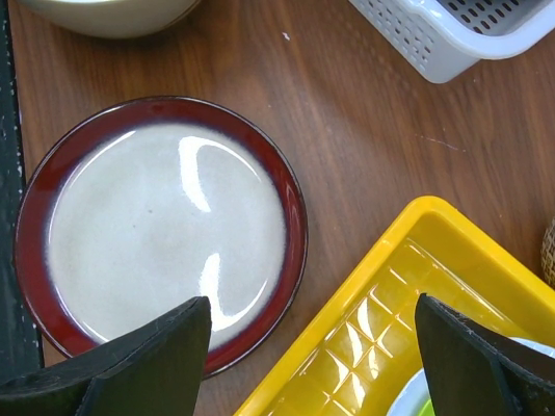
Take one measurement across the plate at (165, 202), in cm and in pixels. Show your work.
Actual size ≈ 20.0 cm
Edge pixels: (20, 211), (306, 251)
Size in the image = √((306 − 20)² + (251 − 211)²) = 289 px
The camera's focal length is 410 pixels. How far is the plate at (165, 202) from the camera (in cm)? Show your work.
Distance = focal length × actual size ÷ size in the image = 410 × 20.0 ÷ 289 = 28.4 cm
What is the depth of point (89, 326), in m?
0.28
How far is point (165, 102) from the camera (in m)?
0.29
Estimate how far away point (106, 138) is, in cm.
29.5
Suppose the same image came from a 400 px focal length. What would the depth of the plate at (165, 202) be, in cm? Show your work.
Distance = focal length × actual size ÷ size in the image = 400 × 20.0 ÷ 289 = 27.7 cm
